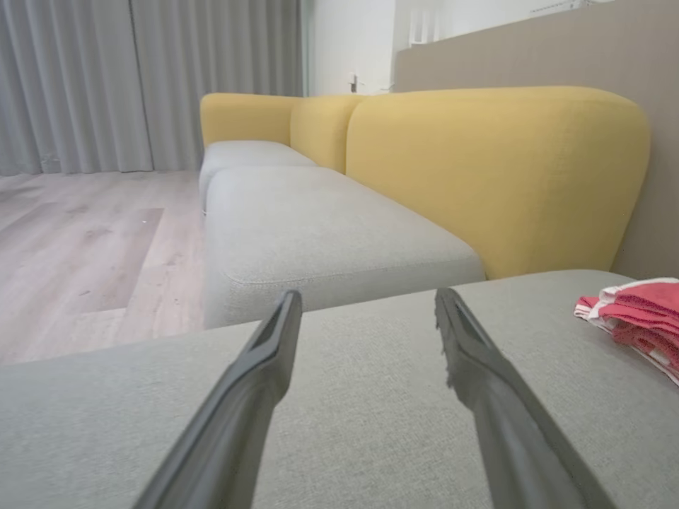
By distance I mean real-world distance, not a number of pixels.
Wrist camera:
- How far is the spot at pixel column 184, row 237 away from the spot at pixel column 184, row 106?
- 2.12 metres.
- So how far away from us is the spot at pixel column 654, row 23 in this picture?
- 0.67 metres.
- If I'm looking through this camera, how far away is the spot at pixel column 155, row 128?
- 3.26 metres.
